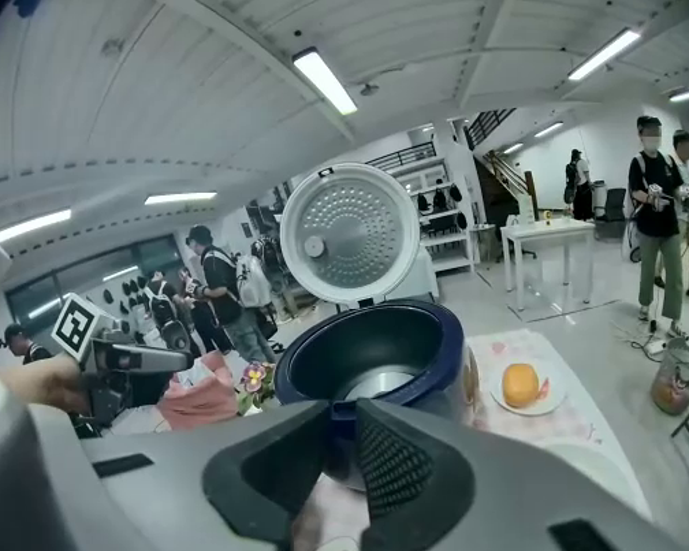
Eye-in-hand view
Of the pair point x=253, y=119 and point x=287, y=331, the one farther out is point x=287, y=331.
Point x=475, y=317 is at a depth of 1.83 m.
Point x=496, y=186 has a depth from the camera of 3.45 m.
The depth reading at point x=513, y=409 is 0.25 m.
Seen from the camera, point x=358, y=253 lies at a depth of 0.41 m.
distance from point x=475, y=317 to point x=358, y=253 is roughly 1.96 m
